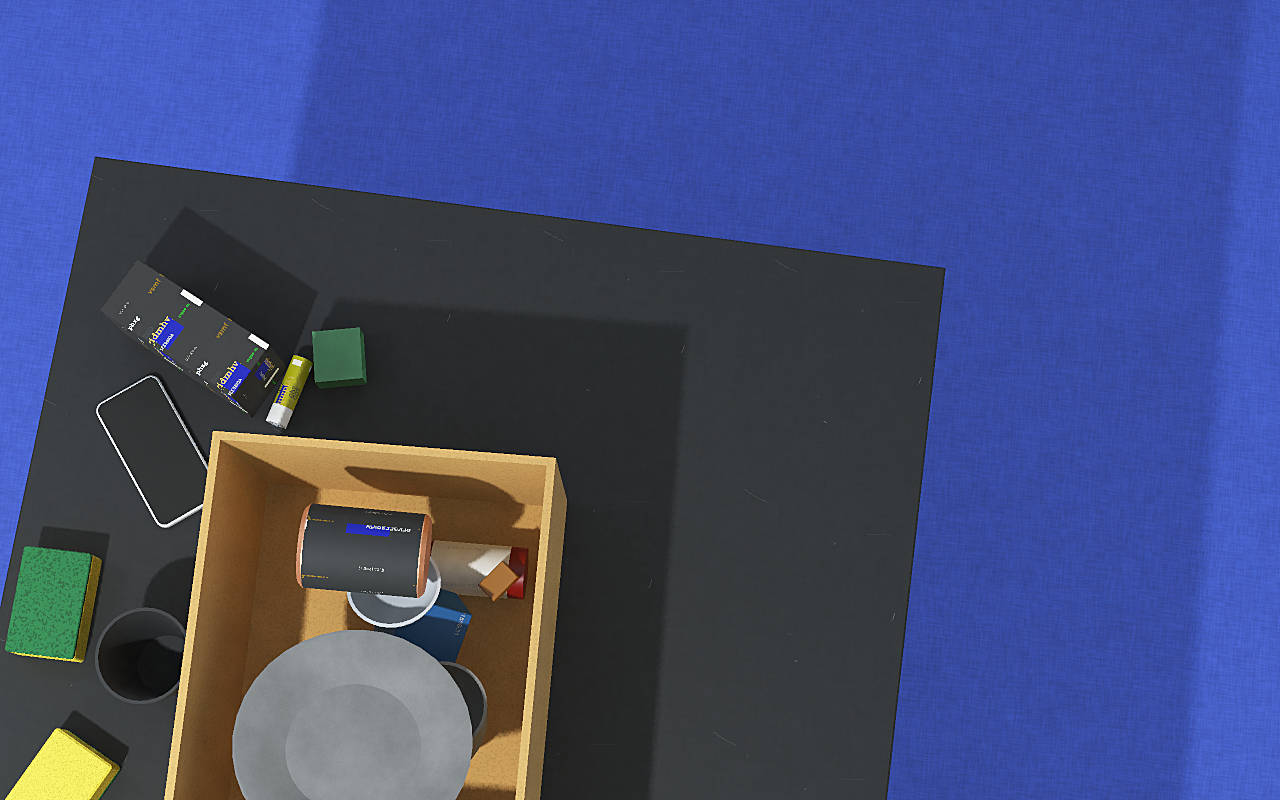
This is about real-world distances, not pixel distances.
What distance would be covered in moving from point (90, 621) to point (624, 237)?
2.107 ft

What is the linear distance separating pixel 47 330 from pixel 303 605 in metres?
1.11

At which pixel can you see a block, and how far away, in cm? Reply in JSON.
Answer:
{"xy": [499, 581], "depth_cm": 184.6}

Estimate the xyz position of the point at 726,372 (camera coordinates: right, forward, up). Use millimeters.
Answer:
(86, 1956, 27)

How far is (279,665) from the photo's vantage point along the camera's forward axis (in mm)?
1723

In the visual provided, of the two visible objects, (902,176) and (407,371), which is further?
(902,176)

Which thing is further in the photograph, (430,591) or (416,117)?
(416,117)

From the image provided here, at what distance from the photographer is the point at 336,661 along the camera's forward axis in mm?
1740

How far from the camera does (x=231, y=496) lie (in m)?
1.78

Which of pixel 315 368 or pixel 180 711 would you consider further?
pixel 315 368

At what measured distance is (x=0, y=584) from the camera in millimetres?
2755

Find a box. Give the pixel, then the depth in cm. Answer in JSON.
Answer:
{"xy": [195, 338], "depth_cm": 186.9}

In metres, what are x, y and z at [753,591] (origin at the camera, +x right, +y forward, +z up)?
(0.109, 1.909, -0.185)

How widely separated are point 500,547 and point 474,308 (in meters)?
0.25

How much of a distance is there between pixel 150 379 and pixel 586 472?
1.445 ft

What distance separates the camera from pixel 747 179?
9.433ft

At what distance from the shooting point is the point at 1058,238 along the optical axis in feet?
9.36

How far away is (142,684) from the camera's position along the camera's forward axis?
1884mm

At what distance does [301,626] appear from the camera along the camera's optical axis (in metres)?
1.90
